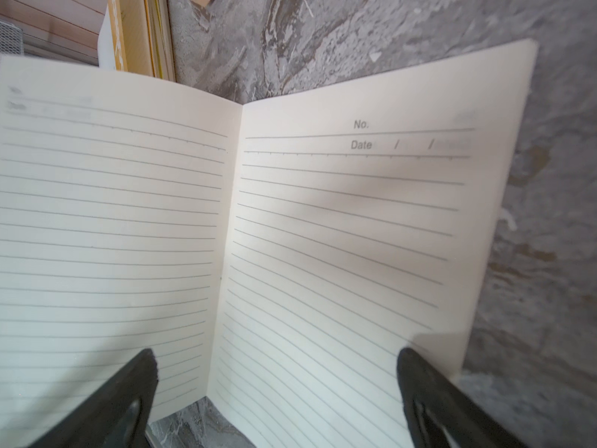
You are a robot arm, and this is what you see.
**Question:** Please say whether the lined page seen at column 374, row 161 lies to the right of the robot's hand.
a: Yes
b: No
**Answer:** a

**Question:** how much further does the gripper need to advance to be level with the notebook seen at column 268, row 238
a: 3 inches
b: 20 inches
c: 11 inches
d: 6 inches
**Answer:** a

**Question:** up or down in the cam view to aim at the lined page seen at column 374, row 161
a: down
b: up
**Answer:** b

